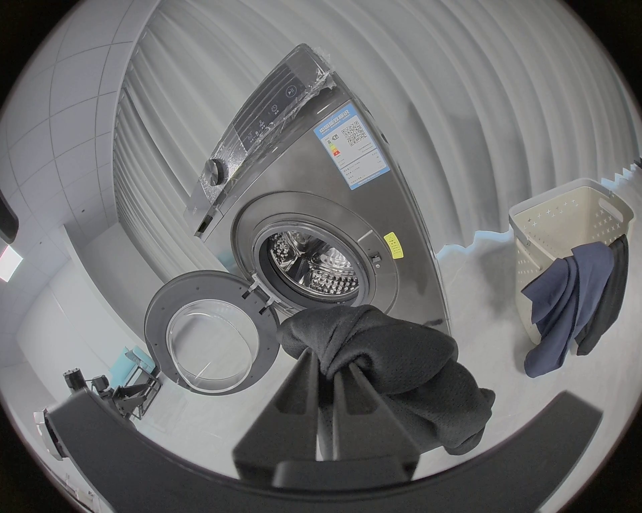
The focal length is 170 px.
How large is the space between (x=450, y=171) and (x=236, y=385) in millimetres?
1134

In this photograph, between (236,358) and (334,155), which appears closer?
(334,155)

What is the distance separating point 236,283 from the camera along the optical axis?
0.502 metres

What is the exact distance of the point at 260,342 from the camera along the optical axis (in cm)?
54.3

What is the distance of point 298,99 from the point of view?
0.194 m

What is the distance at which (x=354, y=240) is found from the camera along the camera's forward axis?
33.5cm

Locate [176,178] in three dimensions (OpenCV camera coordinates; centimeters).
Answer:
(-117.7, -63.1, 107.8)

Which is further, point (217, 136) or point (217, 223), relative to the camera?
point (217, 136)

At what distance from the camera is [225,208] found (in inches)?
15.19

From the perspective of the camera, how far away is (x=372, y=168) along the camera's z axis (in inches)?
9.25

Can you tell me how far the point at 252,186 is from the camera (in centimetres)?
32.3

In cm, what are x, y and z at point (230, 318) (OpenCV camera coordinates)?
(-27.9, 19.2, 47.6)

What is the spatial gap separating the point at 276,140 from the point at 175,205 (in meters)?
1.662

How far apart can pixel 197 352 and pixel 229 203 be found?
1.555ft

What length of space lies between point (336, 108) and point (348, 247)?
0.798 feet

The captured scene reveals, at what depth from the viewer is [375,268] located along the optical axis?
35.4 centimetres

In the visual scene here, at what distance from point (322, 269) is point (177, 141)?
53.78 inches

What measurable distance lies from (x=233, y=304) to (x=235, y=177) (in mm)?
376

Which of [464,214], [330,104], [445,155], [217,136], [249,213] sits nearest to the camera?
[330,104]

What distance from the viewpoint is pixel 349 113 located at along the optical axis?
197mm

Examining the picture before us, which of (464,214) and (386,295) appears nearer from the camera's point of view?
(386,295)

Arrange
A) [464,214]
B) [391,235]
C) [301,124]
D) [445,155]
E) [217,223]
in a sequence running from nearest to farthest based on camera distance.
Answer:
[301,124], [391,235], [217,223], [445,155], [464,214]

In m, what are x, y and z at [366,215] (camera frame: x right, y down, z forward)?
(0.075, -0.069, 0.285)
